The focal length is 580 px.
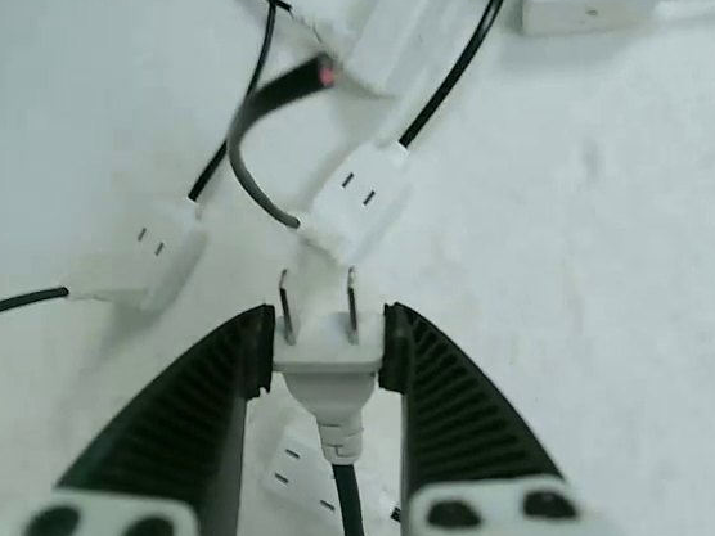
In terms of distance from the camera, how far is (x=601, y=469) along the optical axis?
235 mm

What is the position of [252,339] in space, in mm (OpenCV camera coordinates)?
(-21, 14, 117)

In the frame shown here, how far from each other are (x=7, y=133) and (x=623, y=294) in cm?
31.9

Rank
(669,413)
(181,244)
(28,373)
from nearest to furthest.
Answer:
(669,413) < (181,244) < (28,373)

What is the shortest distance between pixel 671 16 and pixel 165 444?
0.242 metres

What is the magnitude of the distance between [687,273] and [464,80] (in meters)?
0.118

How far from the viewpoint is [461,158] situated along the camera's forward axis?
249 millimetres

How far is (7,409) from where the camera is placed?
0.314m

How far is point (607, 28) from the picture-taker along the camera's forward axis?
0.229 metres

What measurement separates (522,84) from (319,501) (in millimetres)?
194

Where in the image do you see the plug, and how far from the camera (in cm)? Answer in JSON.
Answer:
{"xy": [329, 364], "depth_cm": 12.2}

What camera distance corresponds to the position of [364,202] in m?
0.253

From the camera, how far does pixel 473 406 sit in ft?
0.327

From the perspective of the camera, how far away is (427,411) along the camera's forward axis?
99mm

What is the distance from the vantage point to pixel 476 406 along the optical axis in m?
0.100

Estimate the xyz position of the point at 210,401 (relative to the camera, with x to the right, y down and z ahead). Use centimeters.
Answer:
(-2.5, 2.3, 9.9)

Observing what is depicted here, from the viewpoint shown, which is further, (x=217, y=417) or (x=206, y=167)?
(x=206, y=167)

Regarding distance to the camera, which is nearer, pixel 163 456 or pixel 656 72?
pixel 163 456
